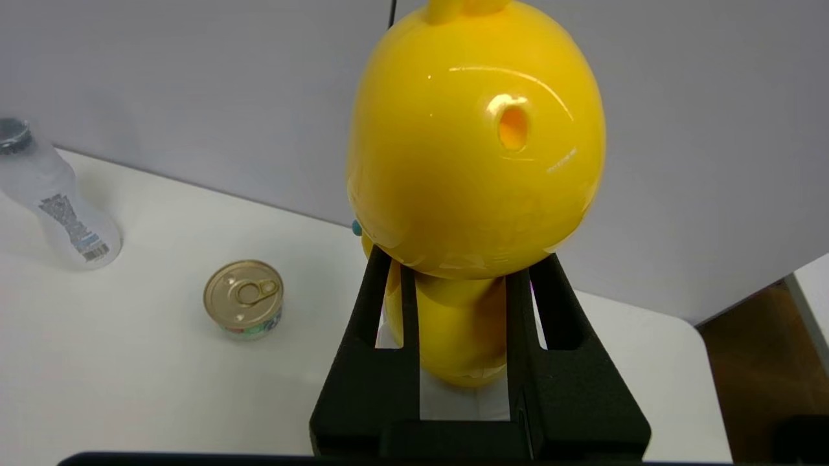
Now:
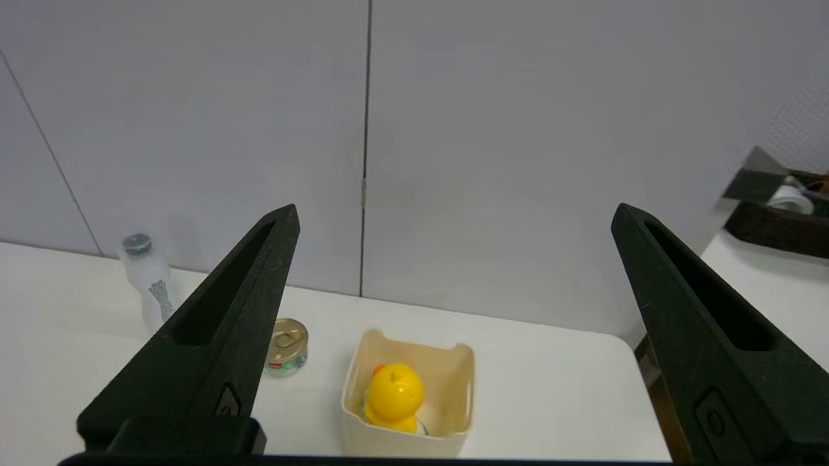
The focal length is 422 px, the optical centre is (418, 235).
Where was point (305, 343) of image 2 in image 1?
[279, 298]
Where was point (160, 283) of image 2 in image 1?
[58, 199]
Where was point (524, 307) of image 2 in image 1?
[579, 273]
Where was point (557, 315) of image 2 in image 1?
[619, 287]
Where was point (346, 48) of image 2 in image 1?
out of view
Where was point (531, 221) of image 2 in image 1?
[636, 168]
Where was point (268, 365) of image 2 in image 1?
[226, 329]
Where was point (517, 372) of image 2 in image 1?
hidden
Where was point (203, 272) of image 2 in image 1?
[150, 171]
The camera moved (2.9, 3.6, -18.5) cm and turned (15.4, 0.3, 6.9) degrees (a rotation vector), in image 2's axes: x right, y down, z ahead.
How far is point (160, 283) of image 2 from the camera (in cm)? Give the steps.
Same point in image 1: (58, 199)
Lens distortion: small
Corrected for the turn = (58, 199) rotated by (-15.4, -0.3, -6.9) degrees = (49, 359)
Disparity in x = 49 − 160 = -111 px
Pixels from centre = 49 − 418 = -369 px
Depth = (focal length × move right − pixels from centre × move ahead) ÷ disparity = (422 × 2.9 − (-369) × (-18.5)) ÷ (-111) = (1223.8 − 6826.5) ÷ (-111) = -5602.7 ÷ (-111) = 50.5 cm
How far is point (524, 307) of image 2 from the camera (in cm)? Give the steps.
Same point in image 1: (579, 273)
Lens distortion: small
Corrected for the turn = (579, 273) rotated by (-15.4, -0.3, -6.9) degrees = (596, 371)
Disparity in x = 596 − 524 = 72 px
Pixels from centre = 596 − 418 = 178 px
Depth = (focal length × move right − pixels from centre × move ahead) ÷ disparity = (422 × 2.9 − 178 × (-18.5)) ÷ 72 = (1223.8 − (-3293)) ÷ 72 = 4516.8 ÷ 72 = 62.7 cm
